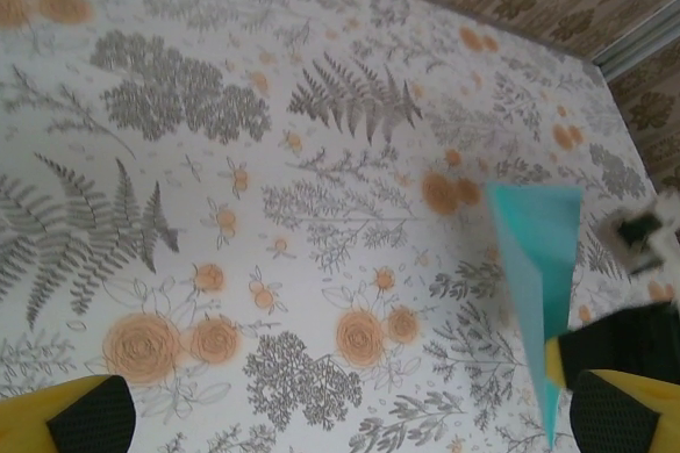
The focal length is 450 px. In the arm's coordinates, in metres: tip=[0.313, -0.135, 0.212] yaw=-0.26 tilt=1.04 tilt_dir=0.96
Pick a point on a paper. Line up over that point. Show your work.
Paper: pixel (536, 218)
Spot straight below the gripper: (166, 441)
Gap right in the picture ≈ 0.219 m
Gap up in the picture ≈ 0.149 m
Picture right, in the arm's axes = (cos(yaw), sin(yaw)) = (cos(-0.26), sin(-0.26)) = (0.966, -0.257)
Picture up, in the arm's axes = (-sin(yaw), cos(yaw)) = (0.257, 0.966)
Move = gap right × picture right + gap up × picture up = 0.219 × (0.966, -0.257) + 0.149 × (0.257, 0.966) = (0.250, 0.088) m
Target = tip + move = (0.313, -0.135) + (0.250, 0.088) = (0.563, -0.047) m
Length of the move = √(0.250² + 0.088²) = 0.265 m
Lined up before moving (within 0.02 m)? 0.265 ≥ 0.02, so no
